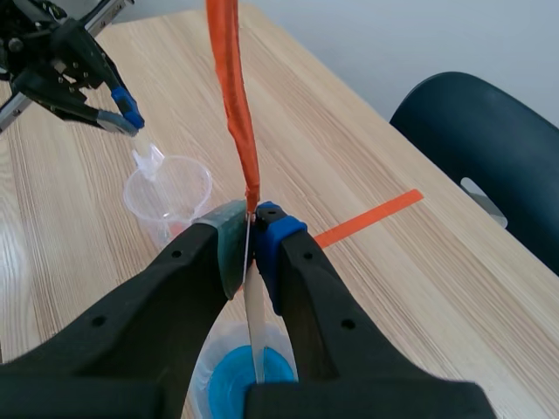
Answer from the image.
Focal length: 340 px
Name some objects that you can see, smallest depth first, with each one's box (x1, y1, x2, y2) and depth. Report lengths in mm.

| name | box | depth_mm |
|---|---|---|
| clear plastic cup | [189, 321, 297, 419] | 316 |
| orange tape strip | [314, 189, 424, 248] | 458 |
| dark teal chair | [390, 72, 559, 274] | 557 |

